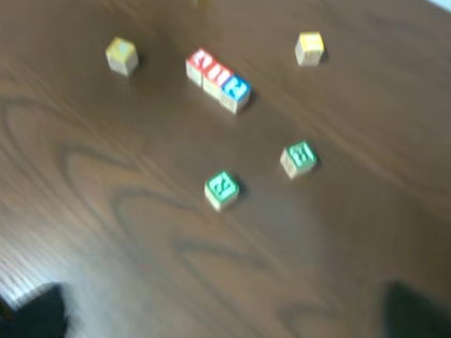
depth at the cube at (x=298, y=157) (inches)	16.4
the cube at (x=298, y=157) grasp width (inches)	1.5
